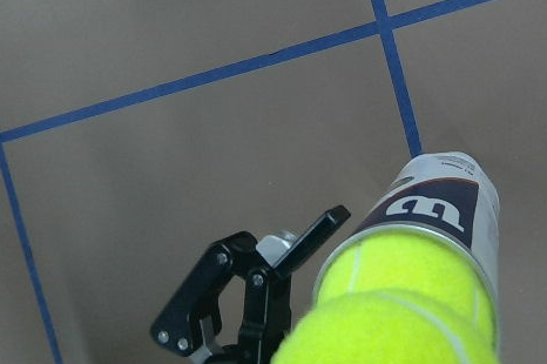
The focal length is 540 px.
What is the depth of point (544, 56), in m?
0.375
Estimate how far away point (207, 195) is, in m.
0.457
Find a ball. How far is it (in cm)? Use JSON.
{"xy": [385, 343], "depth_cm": 13.1}
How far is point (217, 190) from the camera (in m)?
0.454
